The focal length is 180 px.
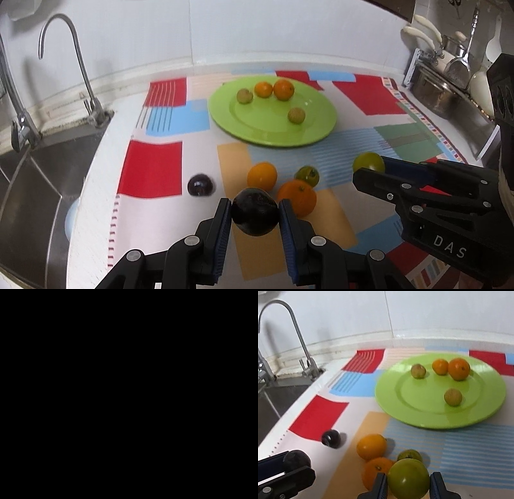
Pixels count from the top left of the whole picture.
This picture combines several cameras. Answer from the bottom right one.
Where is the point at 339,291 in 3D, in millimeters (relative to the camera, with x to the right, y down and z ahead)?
(-128, -277, 424)

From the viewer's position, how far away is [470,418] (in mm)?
215

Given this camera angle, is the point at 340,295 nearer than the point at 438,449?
No

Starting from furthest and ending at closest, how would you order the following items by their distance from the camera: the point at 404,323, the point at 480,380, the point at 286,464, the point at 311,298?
the point at 311,298, the point at 404,323, the point at 480,380, the point at 286,464

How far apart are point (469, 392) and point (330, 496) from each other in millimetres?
255

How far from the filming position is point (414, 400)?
0.290 metres

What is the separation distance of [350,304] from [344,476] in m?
0.414

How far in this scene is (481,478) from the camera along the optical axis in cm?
16.3

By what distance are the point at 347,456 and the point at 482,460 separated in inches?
6.66

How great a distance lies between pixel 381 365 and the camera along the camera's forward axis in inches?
16.73

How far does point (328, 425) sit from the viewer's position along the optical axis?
0.953 feet

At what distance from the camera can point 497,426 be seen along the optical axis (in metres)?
0.215

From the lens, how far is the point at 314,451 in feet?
0.825

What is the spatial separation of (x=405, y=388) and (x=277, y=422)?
308 millimetres

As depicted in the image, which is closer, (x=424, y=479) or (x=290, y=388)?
(x=424, y=479)

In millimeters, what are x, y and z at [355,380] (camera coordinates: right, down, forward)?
(-66, -31, 393)

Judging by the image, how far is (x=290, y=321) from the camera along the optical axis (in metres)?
0.532
